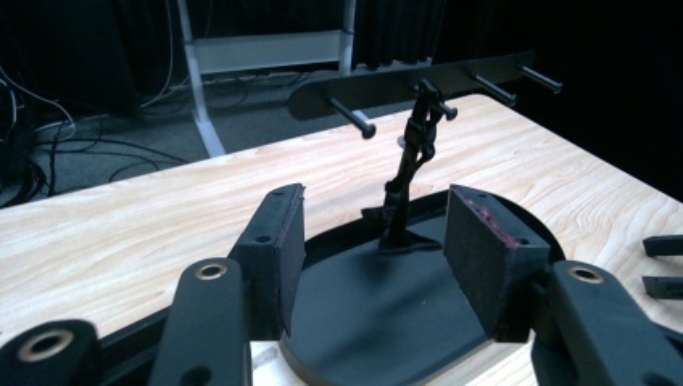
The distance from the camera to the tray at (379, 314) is 31 centimetres.
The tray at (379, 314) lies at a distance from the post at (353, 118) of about 19 centimetres.
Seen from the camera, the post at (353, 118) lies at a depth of 19 centimetres.
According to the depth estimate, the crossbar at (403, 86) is 23 centimetres from the camera.
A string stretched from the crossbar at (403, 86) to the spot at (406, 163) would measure 6 centimetres.
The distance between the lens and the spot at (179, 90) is 179 centimetres.
